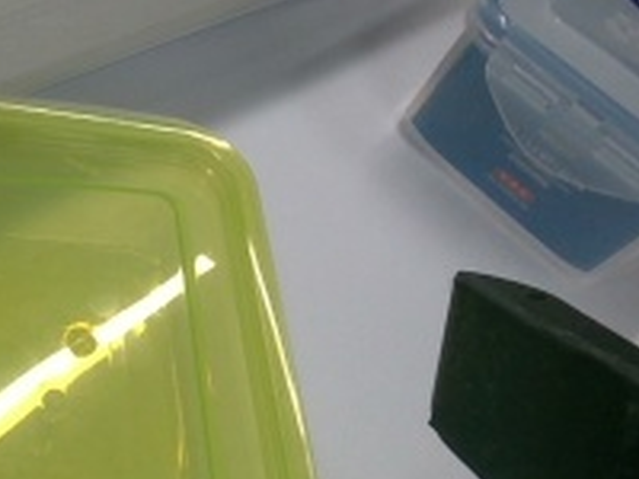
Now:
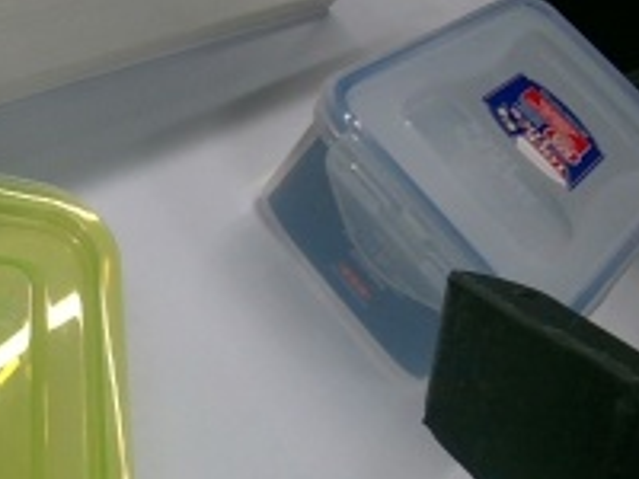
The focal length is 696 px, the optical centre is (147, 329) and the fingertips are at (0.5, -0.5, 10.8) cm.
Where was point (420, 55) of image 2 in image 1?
out of view
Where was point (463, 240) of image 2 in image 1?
[638, 122]
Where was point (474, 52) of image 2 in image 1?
out of view
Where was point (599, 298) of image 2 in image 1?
out of view
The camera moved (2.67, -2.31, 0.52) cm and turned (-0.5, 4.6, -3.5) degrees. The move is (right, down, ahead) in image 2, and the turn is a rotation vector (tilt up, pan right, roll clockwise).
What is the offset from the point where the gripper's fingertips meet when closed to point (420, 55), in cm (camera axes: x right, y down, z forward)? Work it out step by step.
Same point in image 1: out of view, so can't triangulate
Estimated depth: about 27.5 cm
Right of the camera = (x - centre x) * depth / focal length = (420 - 147) * 27.5 / 696 = 10.8 cm
Down from the camera = (y - centre y) * depth / focal length = (55 - 329) * 27.5 / 696 = -10.8 cm
From the fingertips = (right, down, depth) - fingertips = (10.8, -10.8, 27.5) - (0.5, -0.5, 10.8) = (10.3, -10.3, 16.7) cm
Is that point where the fingertips would close? no
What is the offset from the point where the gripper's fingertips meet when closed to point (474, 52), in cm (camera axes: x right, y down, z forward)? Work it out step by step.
Same point in image 1: out of view, so can't triangulate
Estimated depth: about 29.0 cm
Right of the camera: about 13.8 cm
Down from the camera: about -11.7 cm
From the fingertips = (right, down, depth) - fingertips = (13.8, -11.7, 29.0) - (0.5, -0.5, 10.8) = (13.3, -11.2, 18.2) cm
Is that point where the fingertips would close? no
